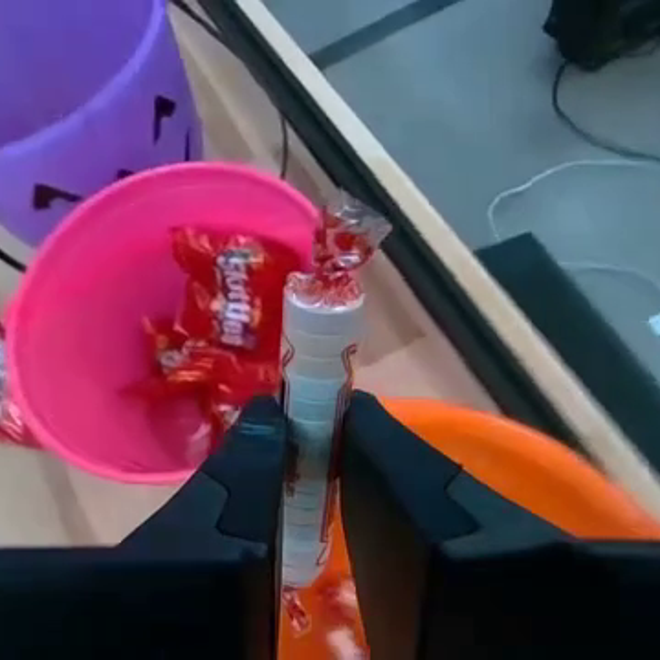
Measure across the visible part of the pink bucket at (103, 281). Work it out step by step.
Real span ≈ 14.3 cm
Opposite edges: (64, 457), (222, 163)
Span in the image = √((222 − 64)² + (457 − 163)²) = 334 px
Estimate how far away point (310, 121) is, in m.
0.402
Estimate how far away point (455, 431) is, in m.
0.189
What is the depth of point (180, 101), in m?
0.334
